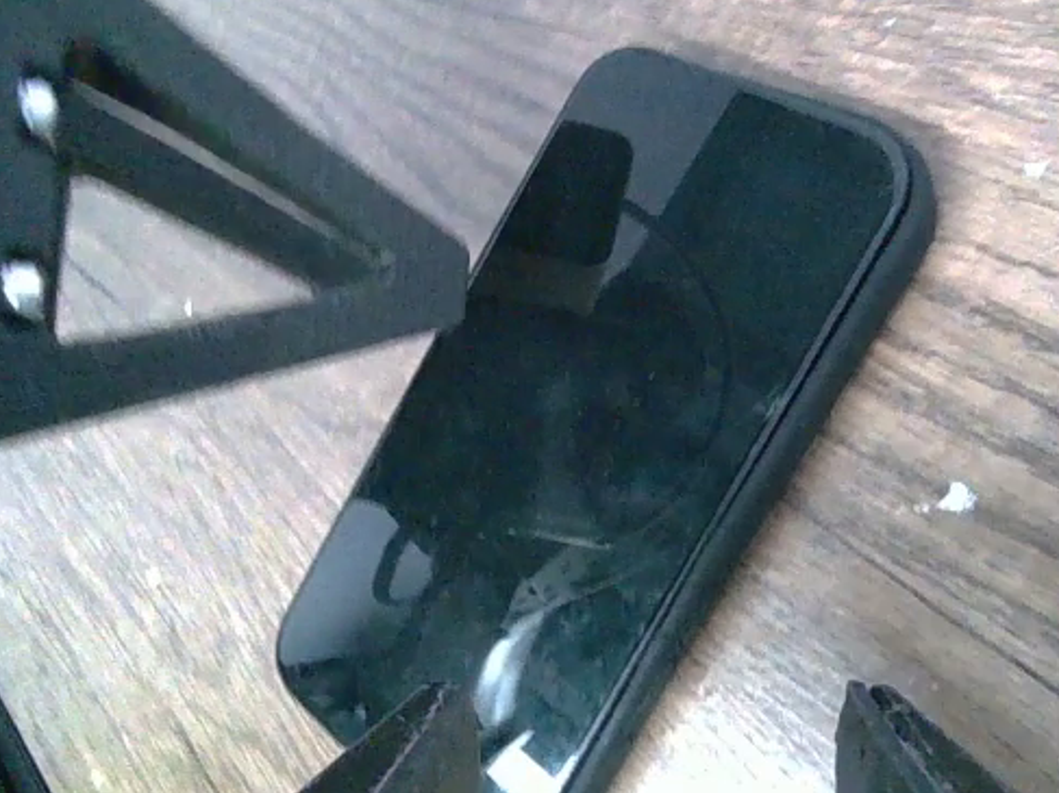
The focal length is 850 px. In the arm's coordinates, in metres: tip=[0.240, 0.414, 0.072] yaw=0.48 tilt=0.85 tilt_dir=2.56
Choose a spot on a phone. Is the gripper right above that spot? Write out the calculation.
Phone: pixel (703, 253)
Where the gripper would land: (814, 717)
Error right in the image ≈ -0.010 m
Error up in the image ≈ 0.078 m
Image right, in the arm's axes = (cos(yaw), sin(yaw)) = (cos(0.48), sin(0.48)) = (0.887, 0.462)
Image up, in the arm's axes = (-sin(yaw), cos(yaw)) = (-0.462, 0.887)
Move = error right · image right + error up · image up = -0.010 · (0.887, 0.462) + 0.078 · (-0.462, 0.887) = (-0.045, 0.065) m
Target = tip + move = (0.240, 0.414) + (-0.045, 0.065) = (0.195, 0.479) m
Length of the move = √((-0.045)² + 0.065²) = 0.079 m
Lined up (within 0.02 m)? 0.079 ≥ 0.02, so no
